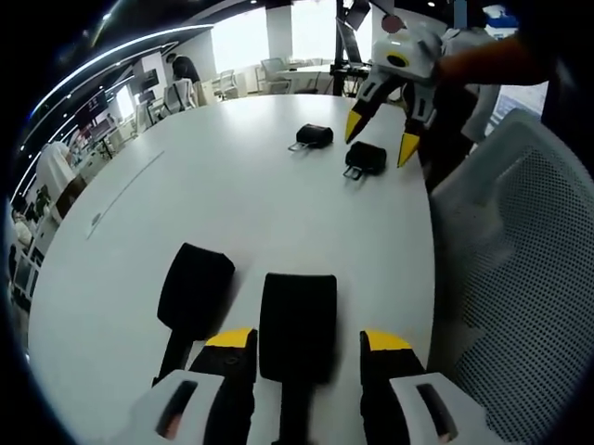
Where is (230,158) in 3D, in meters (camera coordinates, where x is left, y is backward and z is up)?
(0.125, -0.288, 0.129)

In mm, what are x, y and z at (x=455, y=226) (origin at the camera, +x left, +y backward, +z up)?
(-168, -177, 11)

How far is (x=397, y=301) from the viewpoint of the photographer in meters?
0.144

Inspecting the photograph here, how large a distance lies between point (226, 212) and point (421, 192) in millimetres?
245

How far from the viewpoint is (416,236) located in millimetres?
181

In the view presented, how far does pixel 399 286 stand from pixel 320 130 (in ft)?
0.841

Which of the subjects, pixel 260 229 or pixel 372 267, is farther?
pixel 260 229

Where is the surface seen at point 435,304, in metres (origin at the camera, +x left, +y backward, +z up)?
(-0.128, -0.158, -0.068)

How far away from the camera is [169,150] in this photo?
0.358 metres

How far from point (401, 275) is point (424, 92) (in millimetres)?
232

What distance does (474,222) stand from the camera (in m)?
0.148

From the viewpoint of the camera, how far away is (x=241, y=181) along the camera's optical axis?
24.6 centimetres

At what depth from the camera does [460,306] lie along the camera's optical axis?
5.34 inches

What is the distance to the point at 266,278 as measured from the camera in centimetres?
13.1

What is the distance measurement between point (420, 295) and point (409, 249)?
47mm

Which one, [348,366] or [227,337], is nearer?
[227,337]

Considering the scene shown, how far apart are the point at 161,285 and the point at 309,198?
0.617ft

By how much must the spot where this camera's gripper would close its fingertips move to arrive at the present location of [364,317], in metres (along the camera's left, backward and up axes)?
(-0.041, -0.023, -0.004)

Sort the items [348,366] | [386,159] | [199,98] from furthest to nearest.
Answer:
[199,98]
[386,159]
[348,366]

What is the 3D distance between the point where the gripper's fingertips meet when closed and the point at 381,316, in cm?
6.0

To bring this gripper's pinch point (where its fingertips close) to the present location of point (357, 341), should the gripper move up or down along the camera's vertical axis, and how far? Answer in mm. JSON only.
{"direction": "down", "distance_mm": 19}

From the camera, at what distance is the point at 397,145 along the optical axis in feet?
0.991

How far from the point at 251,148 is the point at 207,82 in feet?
12.899

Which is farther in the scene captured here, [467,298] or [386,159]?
[386,159]

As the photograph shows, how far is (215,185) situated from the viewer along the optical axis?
0.802 feet

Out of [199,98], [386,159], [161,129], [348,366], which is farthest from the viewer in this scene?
[199,98]

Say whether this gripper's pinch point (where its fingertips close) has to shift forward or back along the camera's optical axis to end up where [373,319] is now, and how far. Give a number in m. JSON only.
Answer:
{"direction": "forward", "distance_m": 0.022}
